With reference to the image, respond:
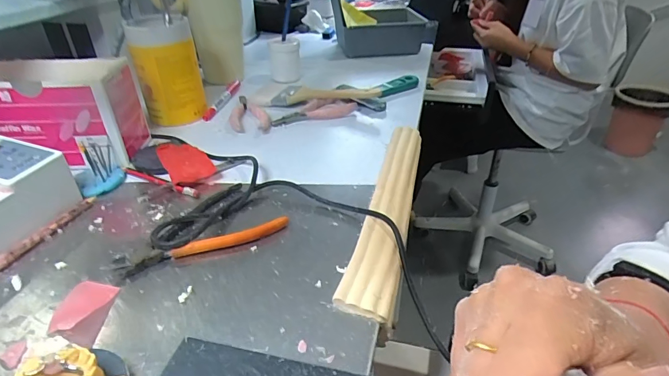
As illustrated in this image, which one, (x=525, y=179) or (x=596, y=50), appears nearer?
(x=596, y=50)

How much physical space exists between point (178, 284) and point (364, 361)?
0.160 metres

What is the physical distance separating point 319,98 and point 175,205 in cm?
28.9

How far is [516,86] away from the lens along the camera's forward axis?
1.131m

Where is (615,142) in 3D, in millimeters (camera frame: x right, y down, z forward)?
(1353, -219, 1949)

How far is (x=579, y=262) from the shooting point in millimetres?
1802

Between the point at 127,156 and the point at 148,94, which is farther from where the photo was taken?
the point at 148,94

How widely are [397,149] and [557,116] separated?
31.72 inches

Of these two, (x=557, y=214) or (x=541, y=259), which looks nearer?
(x=541, y=259)

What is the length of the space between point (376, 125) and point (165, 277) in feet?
1.150

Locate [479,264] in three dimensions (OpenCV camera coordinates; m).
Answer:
(0.480, 0.253, 1.338)

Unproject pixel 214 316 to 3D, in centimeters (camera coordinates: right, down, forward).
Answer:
(-8.9, 9.5, 30.1)

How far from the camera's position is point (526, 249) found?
1412mm

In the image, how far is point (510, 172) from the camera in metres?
1.776

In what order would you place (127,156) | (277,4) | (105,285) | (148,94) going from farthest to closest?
(277,4) > (148,94) > (127,156) > (105,285)

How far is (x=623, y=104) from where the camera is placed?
1909 millimetres

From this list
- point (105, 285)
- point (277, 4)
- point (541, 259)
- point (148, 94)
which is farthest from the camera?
point (541, 259)

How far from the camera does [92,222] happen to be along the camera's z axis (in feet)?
1.269

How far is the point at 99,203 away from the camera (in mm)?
415

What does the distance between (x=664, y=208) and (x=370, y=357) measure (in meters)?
2.286

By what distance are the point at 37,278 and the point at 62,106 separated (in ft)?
0.626

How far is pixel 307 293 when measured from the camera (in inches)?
12.52

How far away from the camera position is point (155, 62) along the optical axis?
0.499m
